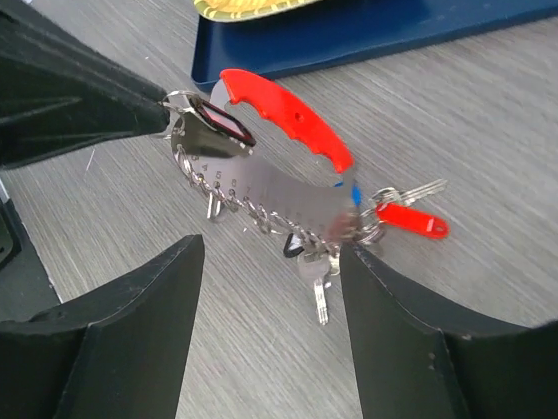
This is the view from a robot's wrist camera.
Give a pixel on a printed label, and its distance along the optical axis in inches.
I'd need a view that shows the printed label, and this one doesn't.

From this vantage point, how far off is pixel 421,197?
10.7 in

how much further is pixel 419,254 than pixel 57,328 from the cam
7.8 in

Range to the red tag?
10.2 in

